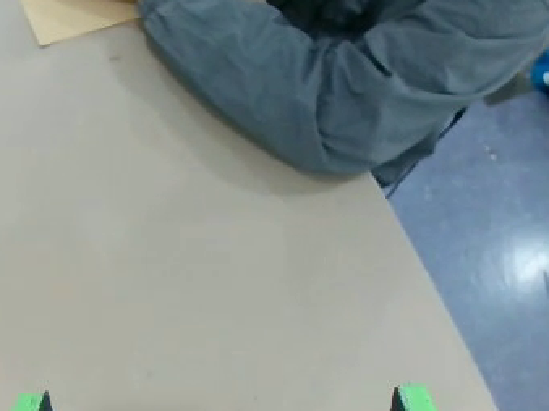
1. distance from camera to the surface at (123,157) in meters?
approx. 0.522 meters
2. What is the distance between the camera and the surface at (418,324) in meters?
approx. 0.529 meters
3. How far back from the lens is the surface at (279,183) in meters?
approx. 0.551 meters
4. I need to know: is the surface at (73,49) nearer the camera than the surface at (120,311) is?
nope
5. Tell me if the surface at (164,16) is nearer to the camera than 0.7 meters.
yep
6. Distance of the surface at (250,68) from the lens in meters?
approx. 0.505 meters
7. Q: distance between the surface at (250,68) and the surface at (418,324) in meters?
approx. 0.277 meters
